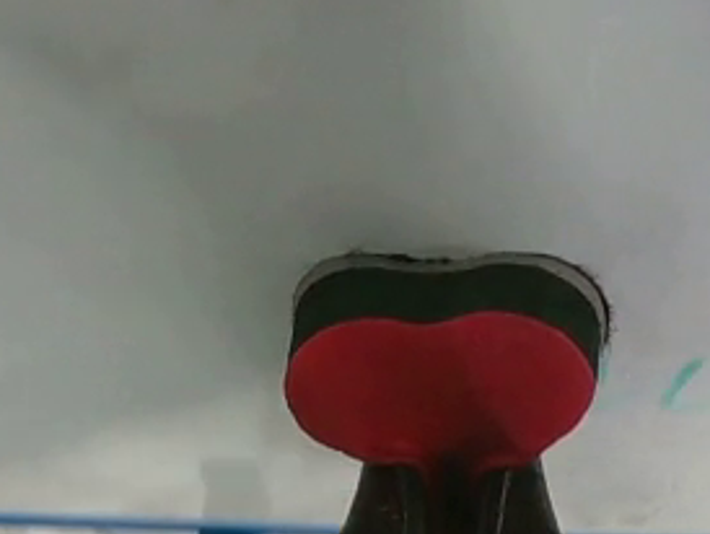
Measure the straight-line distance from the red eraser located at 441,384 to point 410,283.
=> 1.2 cm
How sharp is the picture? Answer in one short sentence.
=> The picture is rather soft and blurry, with little fine detail.
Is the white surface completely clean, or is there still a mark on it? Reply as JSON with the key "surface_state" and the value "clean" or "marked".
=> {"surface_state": "marked"}
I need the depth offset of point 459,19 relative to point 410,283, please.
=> -2.8 cm
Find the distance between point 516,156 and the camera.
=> 10.3 cm
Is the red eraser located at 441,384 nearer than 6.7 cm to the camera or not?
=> no
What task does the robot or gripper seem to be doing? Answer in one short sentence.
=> It seems to be wiping marker off a whiteboard with an eraser.
